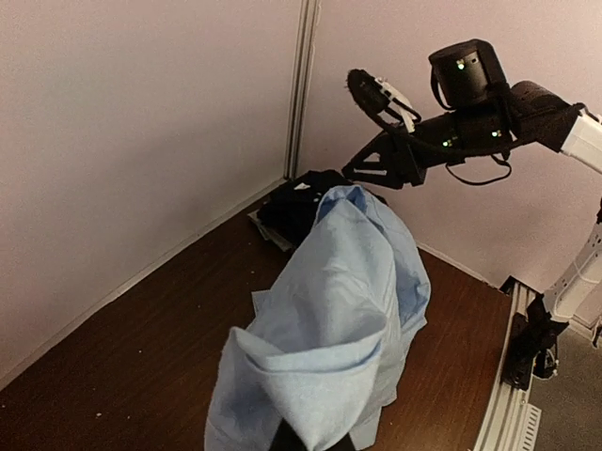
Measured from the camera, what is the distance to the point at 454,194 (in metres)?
0.71

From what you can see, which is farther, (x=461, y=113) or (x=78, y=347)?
(x=78, y=347)

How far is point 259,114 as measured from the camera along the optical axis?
2.388 ft

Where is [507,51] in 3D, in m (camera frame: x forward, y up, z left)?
(0.471, 0.366, -0.395)

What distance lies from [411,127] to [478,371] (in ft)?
1.58

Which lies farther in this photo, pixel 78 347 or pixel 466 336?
pixel 466 336

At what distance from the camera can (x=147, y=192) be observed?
0.55 meters

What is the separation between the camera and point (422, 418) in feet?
1.47

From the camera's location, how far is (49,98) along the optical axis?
313 millimetres

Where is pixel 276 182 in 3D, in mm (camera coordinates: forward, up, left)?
(926, 156, 97)

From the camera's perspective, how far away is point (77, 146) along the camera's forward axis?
38.9cm

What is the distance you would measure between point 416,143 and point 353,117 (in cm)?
47.6

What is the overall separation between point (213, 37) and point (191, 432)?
68.4 centimetres

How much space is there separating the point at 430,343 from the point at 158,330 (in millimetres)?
516

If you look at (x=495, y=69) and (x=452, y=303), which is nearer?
(x=495, y=69)

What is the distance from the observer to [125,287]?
57.2 centimetres

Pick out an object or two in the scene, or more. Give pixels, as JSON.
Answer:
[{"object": "cloth", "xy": [347, 310]}]

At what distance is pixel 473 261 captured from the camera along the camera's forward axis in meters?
0.77
